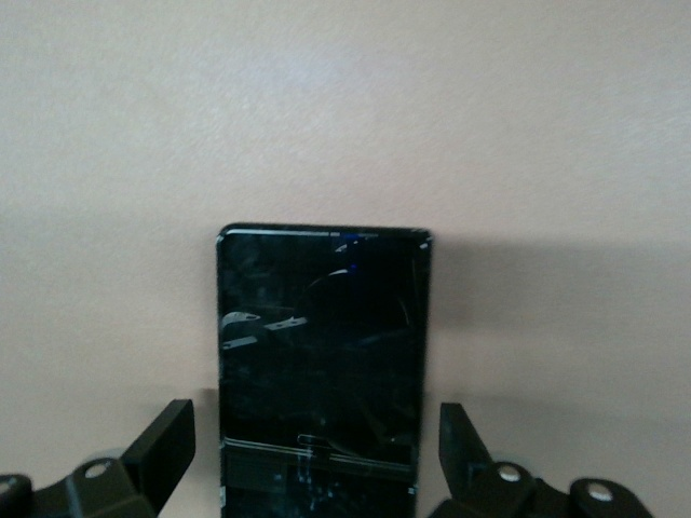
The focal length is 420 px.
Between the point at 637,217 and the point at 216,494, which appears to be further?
the point at 216,494

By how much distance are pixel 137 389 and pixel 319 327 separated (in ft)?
0.246

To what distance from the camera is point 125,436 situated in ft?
0.521

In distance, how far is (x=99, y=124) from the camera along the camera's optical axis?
141 mm

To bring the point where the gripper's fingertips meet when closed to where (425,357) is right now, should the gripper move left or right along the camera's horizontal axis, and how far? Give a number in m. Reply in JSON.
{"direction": "right", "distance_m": 0.038}

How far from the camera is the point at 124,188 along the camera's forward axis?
144mm

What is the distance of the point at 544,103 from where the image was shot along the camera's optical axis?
0.135 metres

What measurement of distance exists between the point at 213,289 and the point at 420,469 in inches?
4.01

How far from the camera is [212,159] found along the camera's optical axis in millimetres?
141

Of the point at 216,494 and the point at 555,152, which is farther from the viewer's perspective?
the point at 216,494

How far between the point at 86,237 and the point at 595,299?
180 millimetres

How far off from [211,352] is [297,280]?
45mm

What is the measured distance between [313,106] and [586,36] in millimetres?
90

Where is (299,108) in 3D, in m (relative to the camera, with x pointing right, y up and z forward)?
(-0.016, 0.050, 0.138)

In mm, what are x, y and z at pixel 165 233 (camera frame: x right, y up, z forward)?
(-64, 9, 146)

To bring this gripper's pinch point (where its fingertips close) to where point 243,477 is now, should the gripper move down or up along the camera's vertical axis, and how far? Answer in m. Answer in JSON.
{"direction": "down", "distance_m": 0.019}

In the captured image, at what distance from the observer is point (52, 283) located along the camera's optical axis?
0.151m

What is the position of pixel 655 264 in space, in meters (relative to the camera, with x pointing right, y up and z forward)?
(0.105, -0.001, 0.142)

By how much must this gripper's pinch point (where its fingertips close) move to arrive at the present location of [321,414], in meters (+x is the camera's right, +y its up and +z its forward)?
(0.001, 0.006, -0.018)

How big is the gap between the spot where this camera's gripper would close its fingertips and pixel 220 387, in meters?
0.041

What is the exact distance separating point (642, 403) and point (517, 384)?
0.046 m

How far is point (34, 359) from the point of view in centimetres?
15.5

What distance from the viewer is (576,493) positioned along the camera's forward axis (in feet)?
0.318

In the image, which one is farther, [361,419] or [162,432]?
[361,419]

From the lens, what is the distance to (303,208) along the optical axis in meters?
0.143
